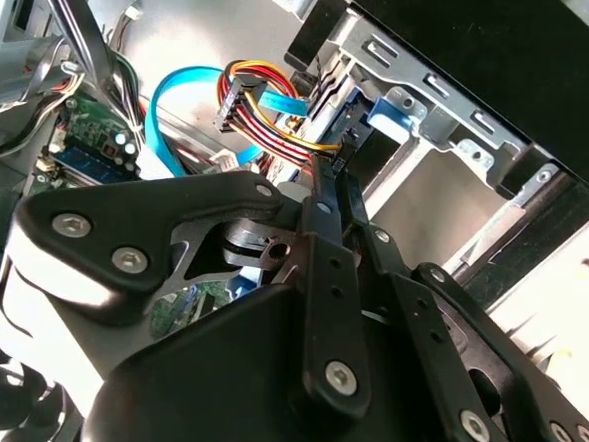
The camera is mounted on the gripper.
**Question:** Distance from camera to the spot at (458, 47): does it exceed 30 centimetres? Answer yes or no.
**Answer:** no

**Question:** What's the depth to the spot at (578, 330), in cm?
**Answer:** roughly 39.5 centimetres

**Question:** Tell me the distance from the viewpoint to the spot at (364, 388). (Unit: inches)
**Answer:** roughly 2.6 inches

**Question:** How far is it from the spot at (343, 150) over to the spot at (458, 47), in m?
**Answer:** roughly 0.056 metres

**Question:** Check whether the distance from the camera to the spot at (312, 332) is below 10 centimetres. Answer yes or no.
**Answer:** yes

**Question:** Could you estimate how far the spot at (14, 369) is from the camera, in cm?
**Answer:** roughly 33.7 centimetres

